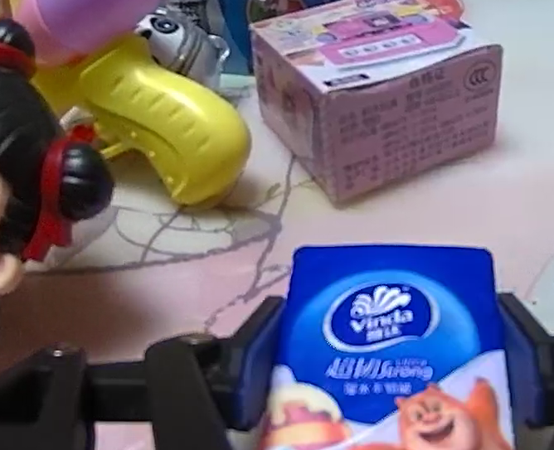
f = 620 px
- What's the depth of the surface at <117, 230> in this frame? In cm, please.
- 21.7 cm
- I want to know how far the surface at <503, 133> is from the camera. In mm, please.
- 226 mm
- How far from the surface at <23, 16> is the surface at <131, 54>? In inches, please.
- 1.7 in
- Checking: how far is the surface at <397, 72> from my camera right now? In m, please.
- 0.187 m
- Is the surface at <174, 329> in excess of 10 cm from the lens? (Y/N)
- Y
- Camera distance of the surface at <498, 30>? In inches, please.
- 11.4 in
